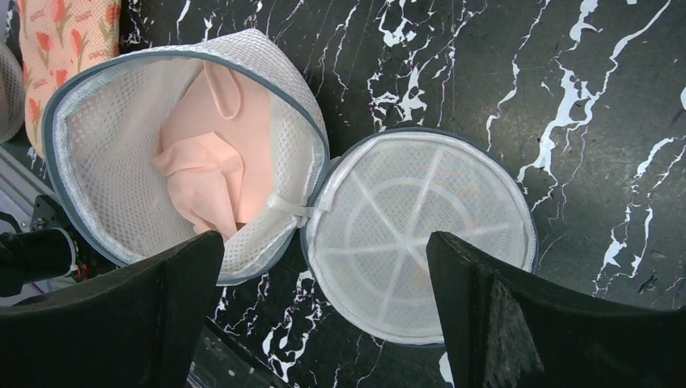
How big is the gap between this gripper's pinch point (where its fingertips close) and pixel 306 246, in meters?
0.129

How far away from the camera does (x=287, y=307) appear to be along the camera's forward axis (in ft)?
1.051

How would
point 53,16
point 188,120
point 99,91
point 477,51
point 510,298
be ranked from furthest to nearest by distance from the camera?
point 53,16 > point 188,120 > point 477,51 > point 99,91 > point 510,298

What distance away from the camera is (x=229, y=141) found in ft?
0.934

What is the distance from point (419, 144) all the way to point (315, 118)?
75 mm

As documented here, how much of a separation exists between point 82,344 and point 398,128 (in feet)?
0.740

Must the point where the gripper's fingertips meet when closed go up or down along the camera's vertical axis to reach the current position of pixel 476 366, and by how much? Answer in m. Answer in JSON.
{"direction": "down", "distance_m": 0.032}

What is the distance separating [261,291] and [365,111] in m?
0.192

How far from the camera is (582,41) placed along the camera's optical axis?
21.1 centimetres

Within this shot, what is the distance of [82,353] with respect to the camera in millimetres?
66

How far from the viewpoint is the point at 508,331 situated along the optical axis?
0.081 m

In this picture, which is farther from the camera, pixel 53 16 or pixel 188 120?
pixel 53 16

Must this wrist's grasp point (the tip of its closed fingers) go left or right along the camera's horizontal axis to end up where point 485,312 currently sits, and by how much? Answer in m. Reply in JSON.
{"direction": "right", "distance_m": 0.046}

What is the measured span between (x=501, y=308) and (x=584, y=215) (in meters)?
0.174

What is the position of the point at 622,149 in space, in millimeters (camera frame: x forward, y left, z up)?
(207, -166, 29)

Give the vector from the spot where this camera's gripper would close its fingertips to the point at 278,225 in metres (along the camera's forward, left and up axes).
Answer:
(0.094, 0.037, -0.002)

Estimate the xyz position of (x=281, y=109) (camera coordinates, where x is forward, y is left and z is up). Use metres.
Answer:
(0.228, 0.040, 0.057)

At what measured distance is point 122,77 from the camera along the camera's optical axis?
21.1 centimetres

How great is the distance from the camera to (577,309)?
64mm

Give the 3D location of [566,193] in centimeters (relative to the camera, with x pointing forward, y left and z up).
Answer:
(22.1, -14.2, 0.3)

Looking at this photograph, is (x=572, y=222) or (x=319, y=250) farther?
(x=319, y=250)

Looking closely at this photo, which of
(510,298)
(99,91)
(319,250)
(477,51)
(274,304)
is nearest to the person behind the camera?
(510,298)

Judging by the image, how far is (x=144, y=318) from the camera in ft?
0.285

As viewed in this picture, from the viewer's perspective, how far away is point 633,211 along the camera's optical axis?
0.678ft

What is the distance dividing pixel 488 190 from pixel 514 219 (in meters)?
0.025

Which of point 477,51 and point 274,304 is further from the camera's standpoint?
point 274,304

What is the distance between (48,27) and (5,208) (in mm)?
332
